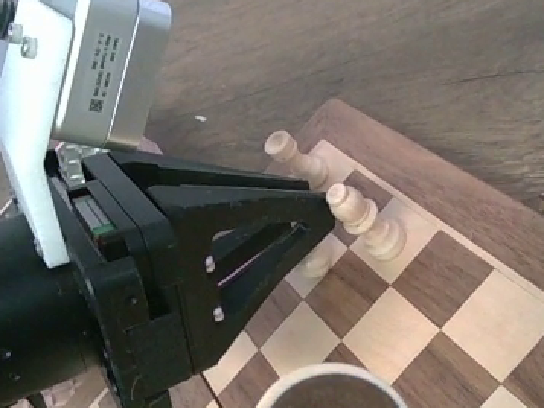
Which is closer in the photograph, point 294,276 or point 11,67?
point 11,67

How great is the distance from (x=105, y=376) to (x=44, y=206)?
6.9cm

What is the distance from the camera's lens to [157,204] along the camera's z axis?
0.185m

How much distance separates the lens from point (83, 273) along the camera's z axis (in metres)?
0.158

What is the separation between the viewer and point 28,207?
6.50 inches

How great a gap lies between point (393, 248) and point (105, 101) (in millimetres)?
127

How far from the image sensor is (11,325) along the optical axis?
0.172 metres

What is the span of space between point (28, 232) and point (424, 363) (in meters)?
0.139

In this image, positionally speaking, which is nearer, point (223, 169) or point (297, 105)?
point (223, 169)

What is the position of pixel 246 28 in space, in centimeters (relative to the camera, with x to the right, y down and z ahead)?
(-1.9, -13.6, 47.5)

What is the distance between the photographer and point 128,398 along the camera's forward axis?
0.170 m

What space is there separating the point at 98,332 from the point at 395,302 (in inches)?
4.44

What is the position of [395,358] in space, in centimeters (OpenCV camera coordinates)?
(4.6, 5.8, 21.5)

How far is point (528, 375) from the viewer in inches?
7.16

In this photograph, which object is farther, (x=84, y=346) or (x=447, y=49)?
(x=447, y=49)

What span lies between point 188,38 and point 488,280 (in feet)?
1.293

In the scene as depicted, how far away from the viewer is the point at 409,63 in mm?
334

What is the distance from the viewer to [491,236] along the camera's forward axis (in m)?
0.216

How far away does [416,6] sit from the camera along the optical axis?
0.356 meters

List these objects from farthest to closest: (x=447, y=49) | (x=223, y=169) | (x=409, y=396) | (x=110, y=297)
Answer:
1. (x=447, y=49)
2. (x=223, y=169)
3. (x=409, y=396)
4. (x=110, y=297)

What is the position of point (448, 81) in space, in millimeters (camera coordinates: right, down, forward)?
(92, -64, 308)

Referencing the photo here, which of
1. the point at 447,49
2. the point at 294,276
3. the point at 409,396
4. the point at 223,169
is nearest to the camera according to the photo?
the point at 409,396

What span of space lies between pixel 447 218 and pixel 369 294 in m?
0.044
